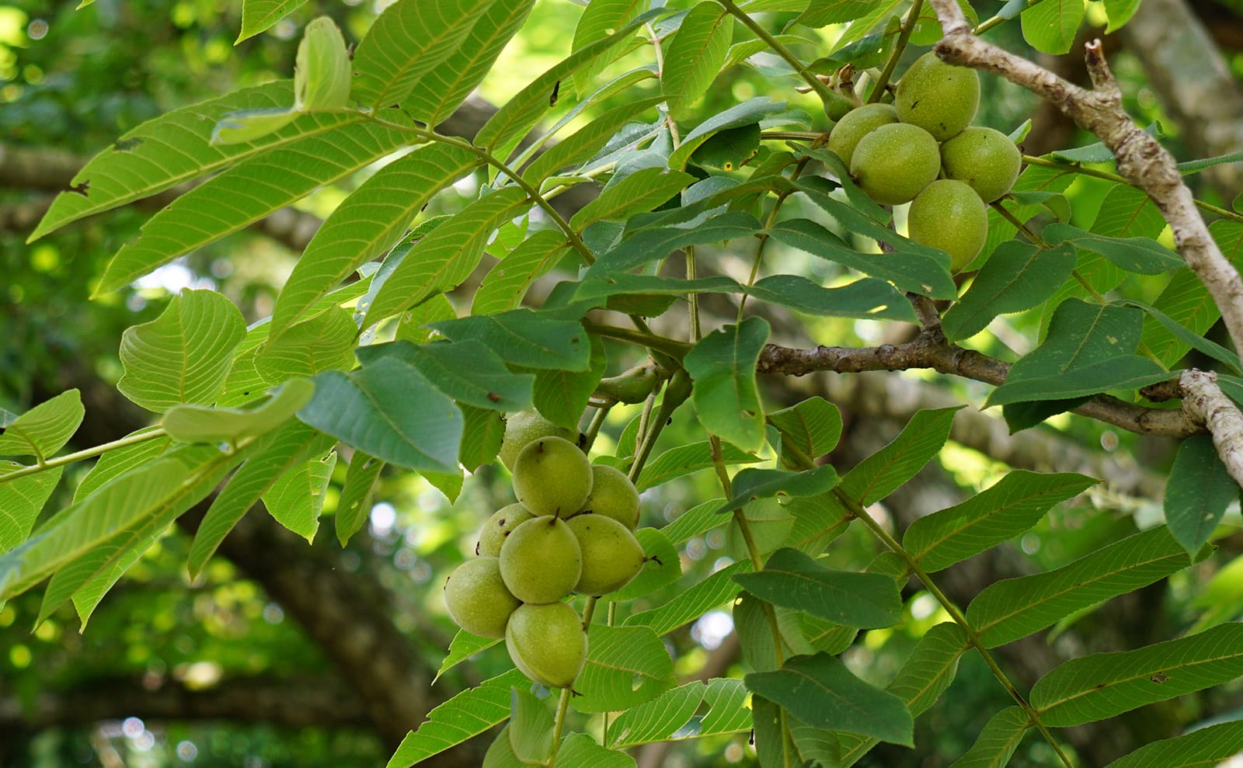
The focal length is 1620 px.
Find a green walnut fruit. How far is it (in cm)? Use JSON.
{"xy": [950, 220], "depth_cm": 66.7}
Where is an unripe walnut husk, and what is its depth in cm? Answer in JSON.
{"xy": [541, 561], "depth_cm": 63.2}
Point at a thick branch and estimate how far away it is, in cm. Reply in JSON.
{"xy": [961, 366], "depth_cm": 66.3}
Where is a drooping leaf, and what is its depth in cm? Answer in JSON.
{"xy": [1074, 585], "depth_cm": 68.2}
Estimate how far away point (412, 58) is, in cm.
60.9
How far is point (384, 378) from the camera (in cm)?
56.2
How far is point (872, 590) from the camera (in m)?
0.627
